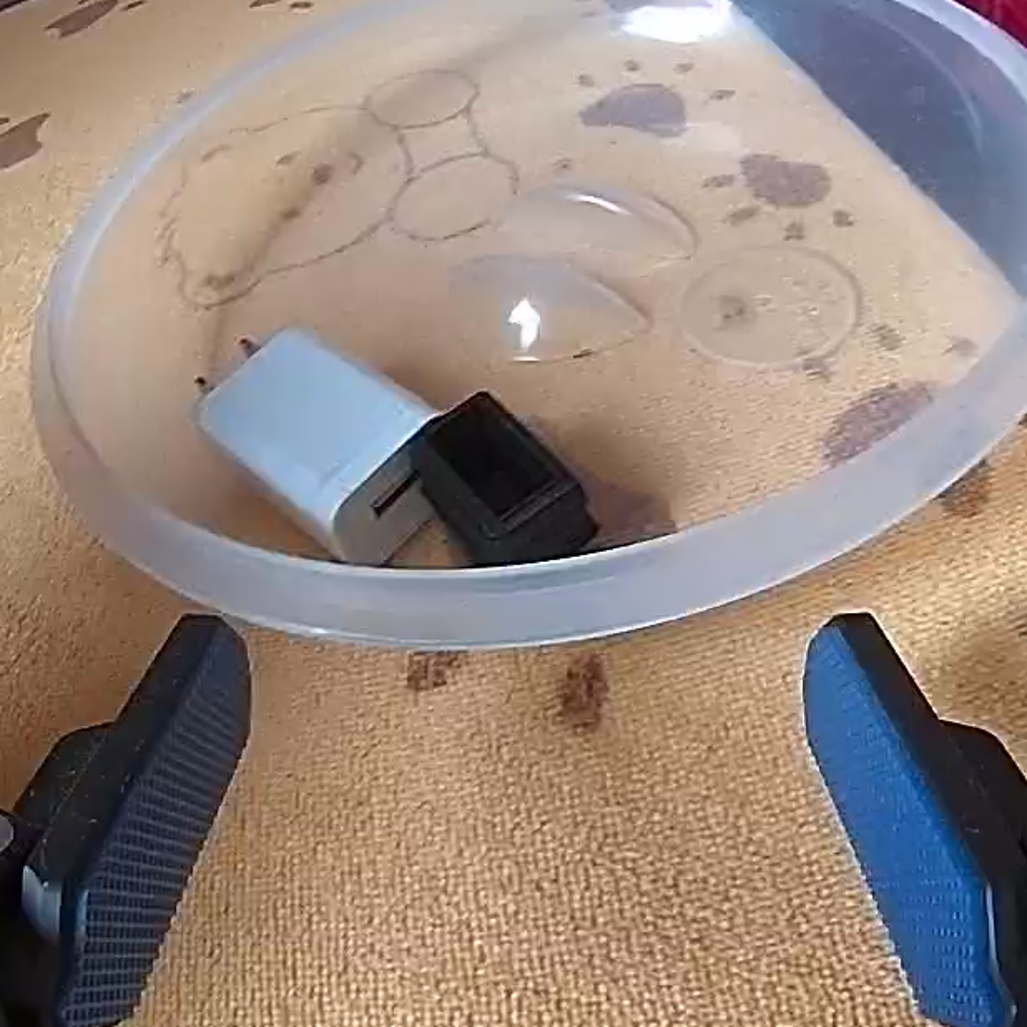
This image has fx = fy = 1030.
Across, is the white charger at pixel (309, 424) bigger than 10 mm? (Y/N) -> Y
